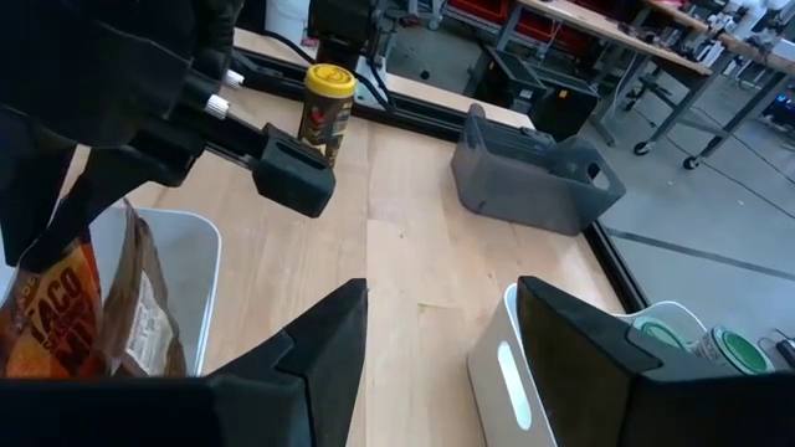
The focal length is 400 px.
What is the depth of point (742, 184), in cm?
375.5
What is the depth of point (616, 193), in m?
0.49
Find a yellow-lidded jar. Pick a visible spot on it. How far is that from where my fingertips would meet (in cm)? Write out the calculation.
Where the fingertips would meet: at (440, 293), depth ≈ 10.9 cm
Yellow-lidded jar: at (329, 81), depth ≈ 38.3 cm
Forward = object depth - fingertip depth = 38.3 - 10.9 = 27.4 cm
Right of the fingertips ≈ -7.9 cm
Down from the fingertips ≈ -15.5 cm
Distance = √(forward² + right² + down²) = √(27.4² + (-7.9)² + (-15.5)²) = 32.5 cm
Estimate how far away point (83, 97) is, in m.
0.10
